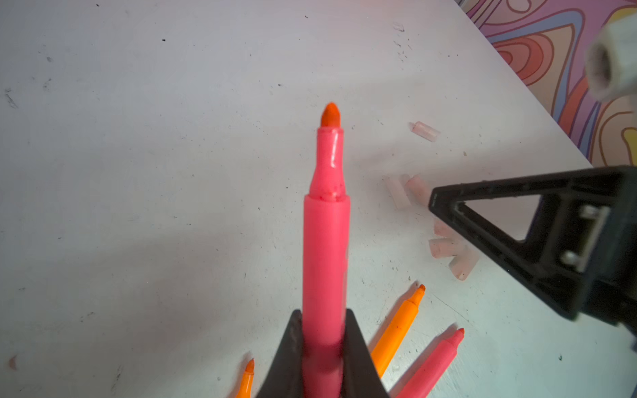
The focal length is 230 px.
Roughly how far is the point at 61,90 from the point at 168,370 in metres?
0.251

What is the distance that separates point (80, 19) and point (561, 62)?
82.0cm

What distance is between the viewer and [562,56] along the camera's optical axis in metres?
0.479

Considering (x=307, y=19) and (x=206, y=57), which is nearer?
(x=206, y=57)

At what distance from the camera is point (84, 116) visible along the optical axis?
0.676ft

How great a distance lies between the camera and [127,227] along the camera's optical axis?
0.182 metres

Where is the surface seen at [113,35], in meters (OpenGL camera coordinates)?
(-0.228, 0.170, -0.249)

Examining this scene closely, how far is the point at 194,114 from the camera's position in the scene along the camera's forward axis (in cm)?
24.0

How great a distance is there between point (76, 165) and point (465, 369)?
0.384 metres

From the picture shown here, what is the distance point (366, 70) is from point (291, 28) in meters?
0.130

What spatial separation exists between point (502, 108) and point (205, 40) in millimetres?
509

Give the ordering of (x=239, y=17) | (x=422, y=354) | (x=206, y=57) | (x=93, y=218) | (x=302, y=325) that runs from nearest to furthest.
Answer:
(x=302, y=325) → (x=93, y=218) → (x=422, y=354) → (x=206, y=57) → (x=239, y=17)

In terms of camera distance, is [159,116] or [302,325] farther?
[159,116]

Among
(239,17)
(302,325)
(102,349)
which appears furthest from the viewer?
(239,17)

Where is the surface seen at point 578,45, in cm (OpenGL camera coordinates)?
(52.8, 29.2, -45.6)

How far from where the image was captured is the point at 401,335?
0.199 metres

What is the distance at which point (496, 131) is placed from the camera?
15.30 inches

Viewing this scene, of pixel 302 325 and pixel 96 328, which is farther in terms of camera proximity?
pixel 96 328

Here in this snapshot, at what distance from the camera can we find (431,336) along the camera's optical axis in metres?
0.218

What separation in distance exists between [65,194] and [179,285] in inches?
4.46

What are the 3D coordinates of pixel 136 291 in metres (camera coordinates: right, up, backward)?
(-0.135, -0.064, -0.168)

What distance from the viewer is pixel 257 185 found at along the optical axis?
0.229 m

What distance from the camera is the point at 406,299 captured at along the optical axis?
8.89 inches
